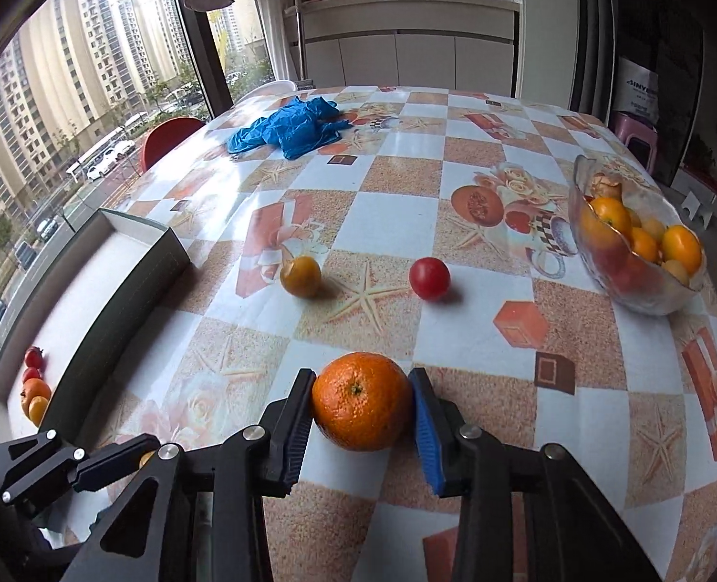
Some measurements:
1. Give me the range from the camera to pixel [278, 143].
The distance between the lens and pixel [278, 143] is 30.6 centimetres.
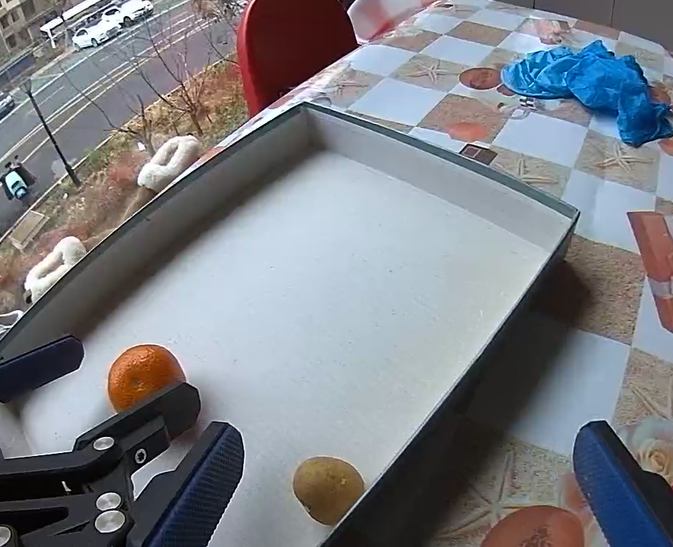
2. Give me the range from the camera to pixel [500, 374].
The distance between the lens and pixel [500, 374] is 19.1 centimetres.
